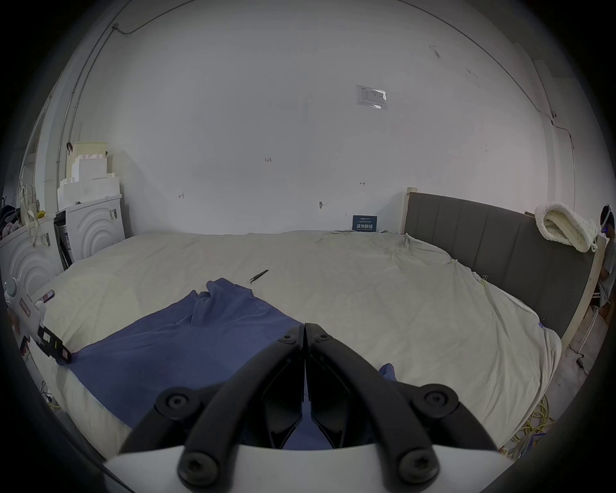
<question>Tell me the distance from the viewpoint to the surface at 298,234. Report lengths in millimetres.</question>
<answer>1080 millimetres.</answer>
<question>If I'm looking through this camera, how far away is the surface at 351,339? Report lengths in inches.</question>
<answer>13.4 inches.</answer>
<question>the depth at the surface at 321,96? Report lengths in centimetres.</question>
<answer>91.3 centimetres.</answer>
